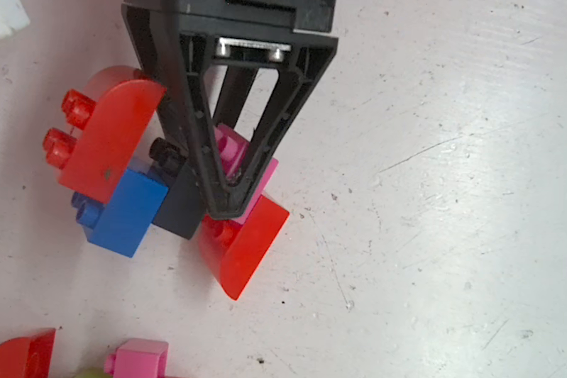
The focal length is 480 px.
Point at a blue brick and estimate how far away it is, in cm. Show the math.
Location: (115, 225)
Edge pixels: (93, 243), (138, 162)
Apparent size = √((138 - 93)² + (243 - 162)²) = 93 px
Real size ≈ 3.8 cm
Depth = focal length · real size / apparent size = 480 · 3.8 / 93 = 19.6 cm
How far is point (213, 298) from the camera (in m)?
0.251
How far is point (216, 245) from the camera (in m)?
0.226
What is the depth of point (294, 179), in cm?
25.9
